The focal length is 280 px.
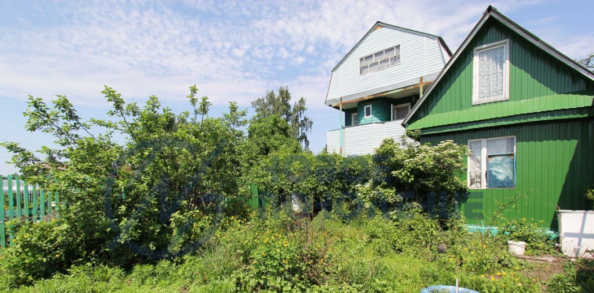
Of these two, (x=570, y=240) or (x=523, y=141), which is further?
(x=523, y=141)

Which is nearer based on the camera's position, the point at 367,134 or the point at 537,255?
the point at 537,255

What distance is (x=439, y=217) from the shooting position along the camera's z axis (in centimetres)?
775

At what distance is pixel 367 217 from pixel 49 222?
7.49 metres

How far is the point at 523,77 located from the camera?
7.31 meters

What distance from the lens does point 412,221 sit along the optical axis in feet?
23.2

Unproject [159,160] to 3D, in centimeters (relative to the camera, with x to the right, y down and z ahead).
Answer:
(-285, 30, 575)

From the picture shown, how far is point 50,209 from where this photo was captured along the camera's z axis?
600 cm

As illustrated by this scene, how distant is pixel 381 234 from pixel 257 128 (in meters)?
4.31

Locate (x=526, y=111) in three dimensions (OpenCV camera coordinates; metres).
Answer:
(5.70, -0.88, 6.88)

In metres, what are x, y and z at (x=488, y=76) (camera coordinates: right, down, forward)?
(5.48, -2.00, 7.90)

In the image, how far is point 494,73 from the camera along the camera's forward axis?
780cm

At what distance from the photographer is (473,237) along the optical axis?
5.68 m

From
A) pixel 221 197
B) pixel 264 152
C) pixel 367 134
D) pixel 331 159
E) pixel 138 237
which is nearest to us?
pixel 138 237

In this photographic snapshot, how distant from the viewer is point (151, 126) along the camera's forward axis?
5.71m

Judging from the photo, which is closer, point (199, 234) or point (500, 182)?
point (199, 234)

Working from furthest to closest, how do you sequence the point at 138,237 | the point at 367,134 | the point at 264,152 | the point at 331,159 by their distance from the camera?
the point at 264,152
the point at 367,134
the point at 331,159
the point at 138,237

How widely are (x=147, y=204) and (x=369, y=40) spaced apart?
533 inches

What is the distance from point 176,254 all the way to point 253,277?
2141 millimetres

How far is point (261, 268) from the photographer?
14.0ft

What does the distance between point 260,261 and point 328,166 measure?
589 cm

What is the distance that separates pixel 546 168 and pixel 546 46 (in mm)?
3017

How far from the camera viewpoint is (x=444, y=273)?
4488 millimetres
